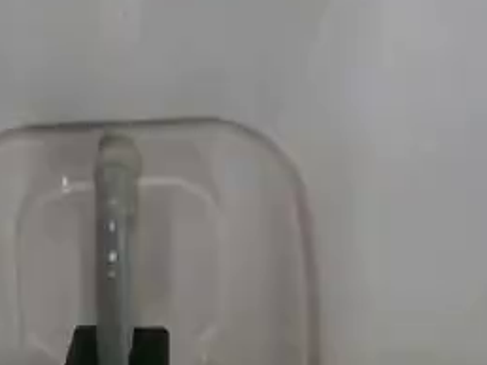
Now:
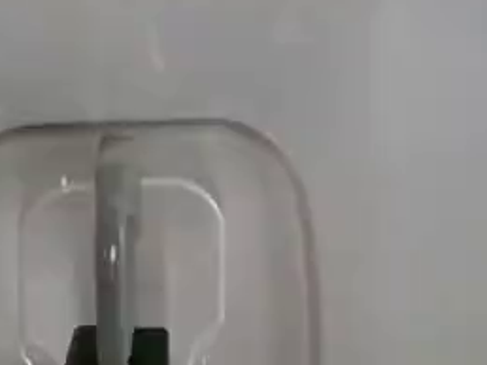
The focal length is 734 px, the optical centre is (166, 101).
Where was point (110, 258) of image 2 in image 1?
moved
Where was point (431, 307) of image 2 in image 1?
out of view
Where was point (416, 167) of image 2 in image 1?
out of view
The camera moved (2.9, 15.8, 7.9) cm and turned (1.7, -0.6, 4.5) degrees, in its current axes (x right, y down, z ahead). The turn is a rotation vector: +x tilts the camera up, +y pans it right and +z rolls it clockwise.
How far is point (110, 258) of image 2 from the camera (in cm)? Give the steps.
Same point in image 1: it moved, so can't triangulate
Estimated depth ≈ 15.8 cm
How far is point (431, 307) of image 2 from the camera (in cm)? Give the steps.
Same point in image 1: out of view, so can't triangulate
Estimated depth ≈ 18.0 cm
